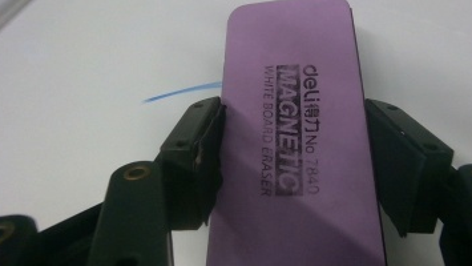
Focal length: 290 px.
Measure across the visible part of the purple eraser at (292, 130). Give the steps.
Real size ≈ 4.1 cm
Endpoints: (225, 130), (366, 130)
Size in the image = 366 - 225 = 141 px
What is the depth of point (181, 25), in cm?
16.3
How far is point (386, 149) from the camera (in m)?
0.076
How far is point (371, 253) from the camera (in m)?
0.070
